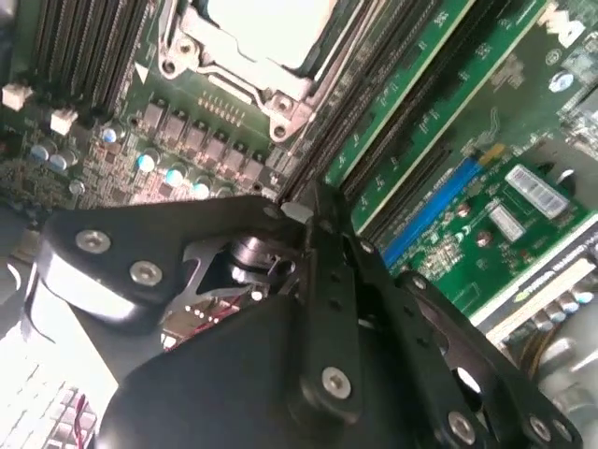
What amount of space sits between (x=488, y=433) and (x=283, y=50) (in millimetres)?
143

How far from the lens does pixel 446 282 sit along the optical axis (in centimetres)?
15.5

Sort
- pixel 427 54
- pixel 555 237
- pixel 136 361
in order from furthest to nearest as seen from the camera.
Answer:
pixel 427 54, pixel 555 237, pixel 136 361

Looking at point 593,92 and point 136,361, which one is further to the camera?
point 593,92

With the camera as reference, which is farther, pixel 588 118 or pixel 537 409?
pixel 588 118

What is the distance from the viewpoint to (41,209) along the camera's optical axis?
0.199 m

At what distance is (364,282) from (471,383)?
3.9 centimetres

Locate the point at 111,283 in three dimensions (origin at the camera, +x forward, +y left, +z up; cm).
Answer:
(6.9, 3.5, -1.2)

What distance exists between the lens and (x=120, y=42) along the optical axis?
0.510ft

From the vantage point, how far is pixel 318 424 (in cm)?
6.2

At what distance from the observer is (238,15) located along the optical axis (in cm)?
14.4

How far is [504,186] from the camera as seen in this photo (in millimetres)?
151

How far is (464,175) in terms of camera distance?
174mm

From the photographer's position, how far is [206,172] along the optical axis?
0.612ft

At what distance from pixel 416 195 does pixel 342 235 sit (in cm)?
7.4

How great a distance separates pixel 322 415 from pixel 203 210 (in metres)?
0.063

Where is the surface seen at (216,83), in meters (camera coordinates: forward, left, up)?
(0.160, 0.035, 0.060)
